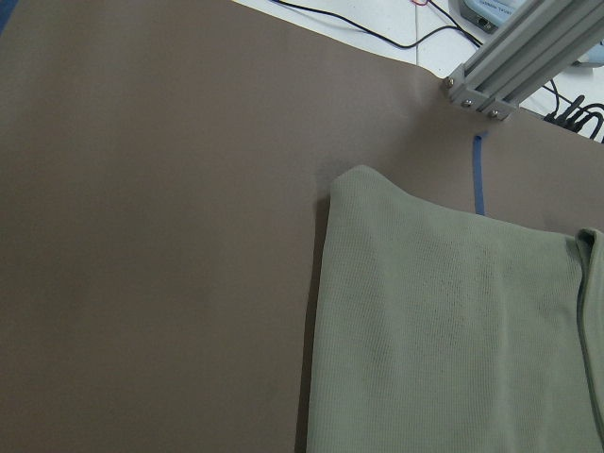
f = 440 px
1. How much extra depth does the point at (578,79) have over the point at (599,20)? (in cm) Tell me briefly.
Around 39.2 cm deeper.
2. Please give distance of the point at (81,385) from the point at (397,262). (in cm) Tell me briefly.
approx 22.7 cm
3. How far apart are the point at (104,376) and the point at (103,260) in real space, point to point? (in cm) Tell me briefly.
Just about 6.7 cm.
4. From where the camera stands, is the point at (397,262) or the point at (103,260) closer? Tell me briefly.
It's the point at (103,260).
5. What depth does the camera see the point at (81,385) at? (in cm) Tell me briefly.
Estimated at 23.8 cm.
